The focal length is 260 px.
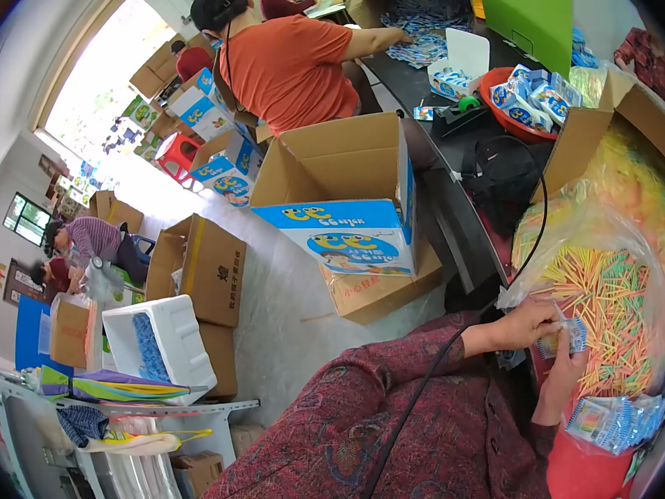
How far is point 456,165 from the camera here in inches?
19.43

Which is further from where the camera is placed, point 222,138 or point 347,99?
point 222,138

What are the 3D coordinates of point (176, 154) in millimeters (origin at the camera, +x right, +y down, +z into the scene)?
(-1390, -857, 1859)

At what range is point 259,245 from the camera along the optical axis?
149.8 centimetres

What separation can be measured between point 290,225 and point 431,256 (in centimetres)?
50.5

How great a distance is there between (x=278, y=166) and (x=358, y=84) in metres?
0.554

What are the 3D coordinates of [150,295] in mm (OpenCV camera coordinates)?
(-981, 243, 1107)

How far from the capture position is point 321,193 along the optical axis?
73.4cm

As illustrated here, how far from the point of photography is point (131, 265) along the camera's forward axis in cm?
127.5

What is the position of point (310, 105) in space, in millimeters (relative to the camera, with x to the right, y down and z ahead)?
(-61, -394, 621)

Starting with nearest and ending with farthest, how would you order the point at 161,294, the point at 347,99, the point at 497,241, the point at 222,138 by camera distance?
the point at 497,241 < the point at 347,99 < the point at 161,294 < the point at 222,138

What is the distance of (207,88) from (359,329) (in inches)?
59.59

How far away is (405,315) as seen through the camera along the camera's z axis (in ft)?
3.445

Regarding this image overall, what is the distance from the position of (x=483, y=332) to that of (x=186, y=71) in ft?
10.410

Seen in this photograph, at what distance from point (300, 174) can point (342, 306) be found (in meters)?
0.458

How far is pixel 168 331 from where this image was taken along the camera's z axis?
2.508 ft

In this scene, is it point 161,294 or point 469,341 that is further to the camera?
point 161,294

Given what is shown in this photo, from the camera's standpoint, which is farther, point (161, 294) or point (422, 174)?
point (161, 294)

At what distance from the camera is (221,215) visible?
1.722 metres

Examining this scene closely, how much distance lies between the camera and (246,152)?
142.7cm

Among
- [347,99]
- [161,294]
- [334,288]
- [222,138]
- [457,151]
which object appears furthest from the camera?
[222,138]

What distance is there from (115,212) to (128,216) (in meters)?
0.172

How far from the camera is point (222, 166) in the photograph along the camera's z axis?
50.99 inches
